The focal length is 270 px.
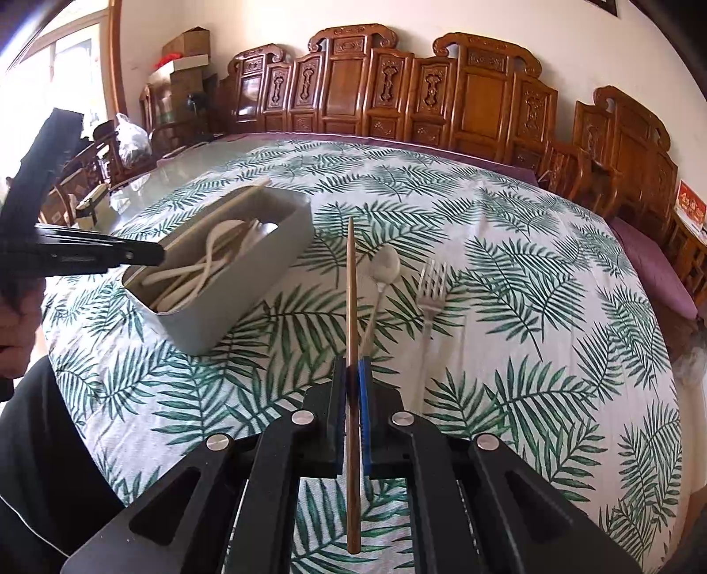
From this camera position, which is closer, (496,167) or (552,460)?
(552,460)

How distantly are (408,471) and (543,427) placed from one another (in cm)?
16.5

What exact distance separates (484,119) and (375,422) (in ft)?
4.315

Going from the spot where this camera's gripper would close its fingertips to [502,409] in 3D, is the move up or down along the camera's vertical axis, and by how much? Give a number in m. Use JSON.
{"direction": "down", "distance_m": 0.046}

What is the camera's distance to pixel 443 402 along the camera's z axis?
17.6 centimetres

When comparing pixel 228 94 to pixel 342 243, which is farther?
pixel 228 94

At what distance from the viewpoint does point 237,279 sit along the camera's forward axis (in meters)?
0.209

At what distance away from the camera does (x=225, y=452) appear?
61 mm

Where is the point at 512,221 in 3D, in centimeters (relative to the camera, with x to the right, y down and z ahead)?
(25.5, -12.1, 36.5)

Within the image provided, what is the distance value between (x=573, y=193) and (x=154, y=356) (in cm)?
91.7

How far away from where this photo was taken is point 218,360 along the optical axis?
0.653 ft

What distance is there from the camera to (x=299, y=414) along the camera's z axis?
0.258ft

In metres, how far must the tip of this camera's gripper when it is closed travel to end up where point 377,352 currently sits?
0.080

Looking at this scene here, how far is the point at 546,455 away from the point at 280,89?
1841 mm

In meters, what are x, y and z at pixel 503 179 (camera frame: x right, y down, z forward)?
(0.347, -0.274, 0.512)

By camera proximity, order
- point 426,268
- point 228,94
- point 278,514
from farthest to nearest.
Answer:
1. point 228,94
2. point 426,268
3. point 278,514

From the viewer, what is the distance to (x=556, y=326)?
21.9 centimetres

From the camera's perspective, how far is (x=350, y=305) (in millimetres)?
150

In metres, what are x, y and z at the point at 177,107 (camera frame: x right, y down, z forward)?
(-1.185, -1.302, 1.219)

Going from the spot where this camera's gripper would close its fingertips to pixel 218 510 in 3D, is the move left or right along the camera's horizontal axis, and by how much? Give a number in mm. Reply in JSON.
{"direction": "left", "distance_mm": 34}

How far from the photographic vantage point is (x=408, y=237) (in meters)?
0.318

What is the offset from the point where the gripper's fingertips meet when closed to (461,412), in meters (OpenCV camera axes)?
(0.076, 0.044, 0.040)

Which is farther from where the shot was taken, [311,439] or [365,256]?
[365,256]

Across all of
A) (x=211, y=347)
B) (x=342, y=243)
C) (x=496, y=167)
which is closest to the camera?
(x=211, y=347)

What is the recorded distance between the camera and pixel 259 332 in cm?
21.9

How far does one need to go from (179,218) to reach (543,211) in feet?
2.162

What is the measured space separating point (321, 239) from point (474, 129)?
1.106 metres
